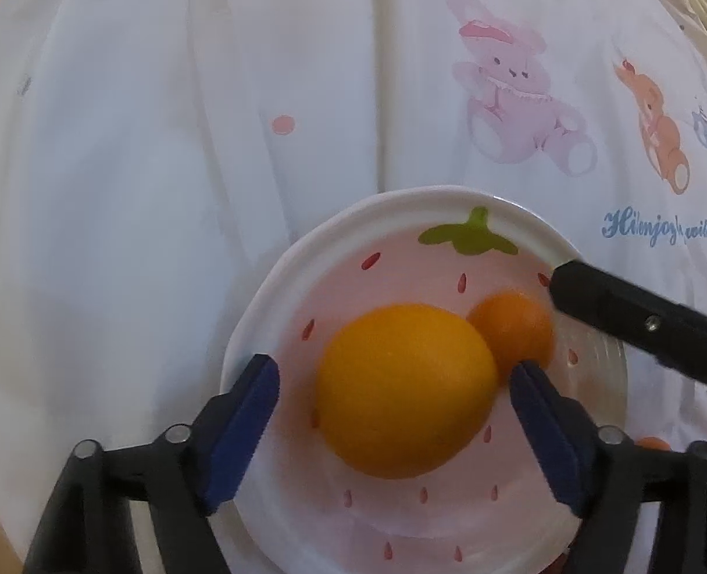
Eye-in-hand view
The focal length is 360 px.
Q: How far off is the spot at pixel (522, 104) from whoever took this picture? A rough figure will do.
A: 186 mm
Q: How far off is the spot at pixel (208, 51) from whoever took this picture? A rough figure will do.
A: 141 mm
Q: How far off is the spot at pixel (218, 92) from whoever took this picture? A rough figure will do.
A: 141 mm
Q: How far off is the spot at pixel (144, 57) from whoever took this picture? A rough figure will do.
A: 128 mm
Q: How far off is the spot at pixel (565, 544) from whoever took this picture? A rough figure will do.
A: 124 mm
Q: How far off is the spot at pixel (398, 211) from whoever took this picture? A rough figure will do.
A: 141 mm
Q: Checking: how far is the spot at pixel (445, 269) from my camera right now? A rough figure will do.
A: 158 mm
